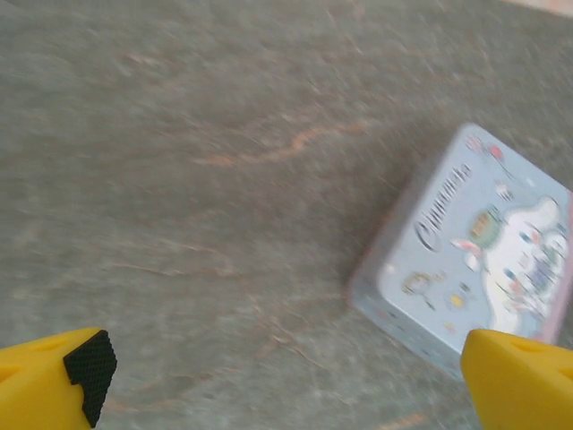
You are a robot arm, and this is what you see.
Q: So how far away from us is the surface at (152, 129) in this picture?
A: 0.319 m, roughly.
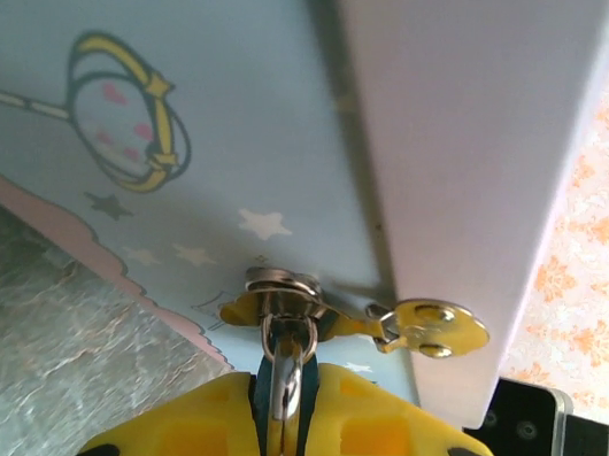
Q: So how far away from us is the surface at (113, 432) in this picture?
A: 0.066 m, roughly.
